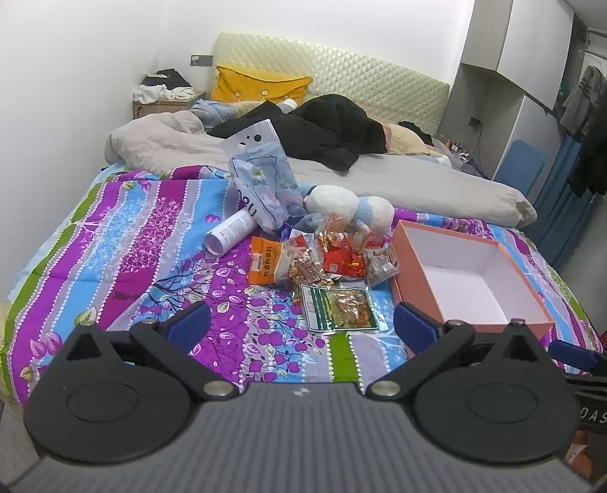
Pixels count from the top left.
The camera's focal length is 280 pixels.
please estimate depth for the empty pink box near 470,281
approx. 0.686 m

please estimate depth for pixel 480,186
approx. 1.110 m

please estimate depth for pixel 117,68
approx. 1.143 m

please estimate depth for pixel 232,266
approx. 0.565 m

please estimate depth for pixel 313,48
approx. 1.713 m

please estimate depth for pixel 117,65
approx. 1.127 m

